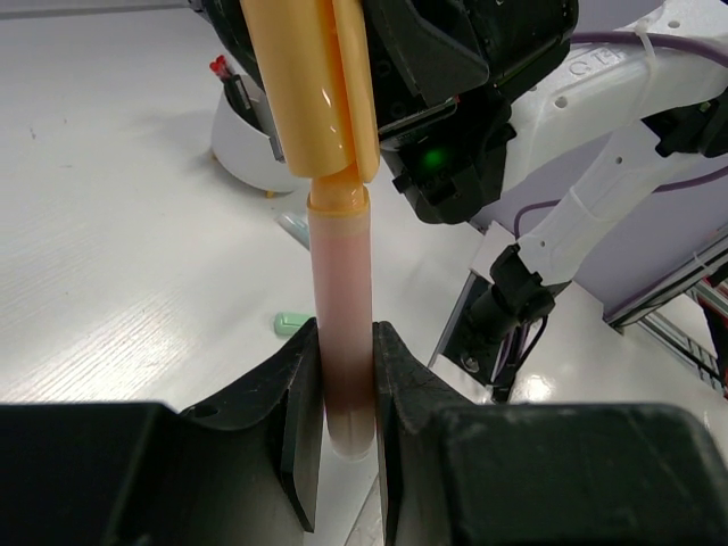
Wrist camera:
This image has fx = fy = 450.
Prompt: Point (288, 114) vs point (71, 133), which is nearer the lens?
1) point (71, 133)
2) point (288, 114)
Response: 2

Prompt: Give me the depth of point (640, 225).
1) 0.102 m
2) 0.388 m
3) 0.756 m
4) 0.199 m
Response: 3

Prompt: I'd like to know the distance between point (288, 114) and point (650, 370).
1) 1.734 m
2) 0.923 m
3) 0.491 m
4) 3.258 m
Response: 2

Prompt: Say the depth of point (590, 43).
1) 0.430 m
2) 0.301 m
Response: 2

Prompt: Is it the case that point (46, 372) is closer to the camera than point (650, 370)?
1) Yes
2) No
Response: 1

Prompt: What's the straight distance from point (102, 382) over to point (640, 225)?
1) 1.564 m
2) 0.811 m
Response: 2

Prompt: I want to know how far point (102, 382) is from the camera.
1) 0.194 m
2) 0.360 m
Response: 2

